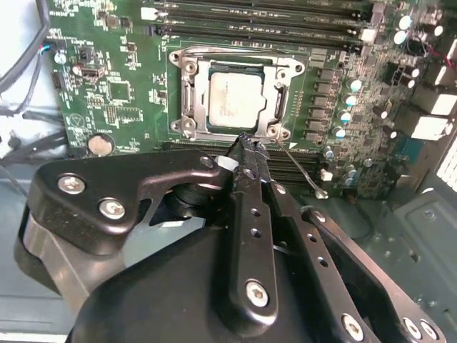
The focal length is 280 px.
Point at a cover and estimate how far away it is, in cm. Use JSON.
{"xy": [188, 92], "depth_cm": 22.0}
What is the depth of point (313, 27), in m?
0.199
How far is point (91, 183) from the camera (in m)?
0.074
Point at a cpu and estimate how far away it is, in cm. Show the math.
Location: (233, 97)
Edge pixels: (209, 98), (265, 103)
Size in the image = √((265 - 209)² + (103 - 98)²) = 56 px
True size ≈ 4.4 cm
Depth = focal length · true size / size in the image = 280 · 4.4 / 56 = 22.0 cm
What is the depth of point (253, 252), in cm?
7.4
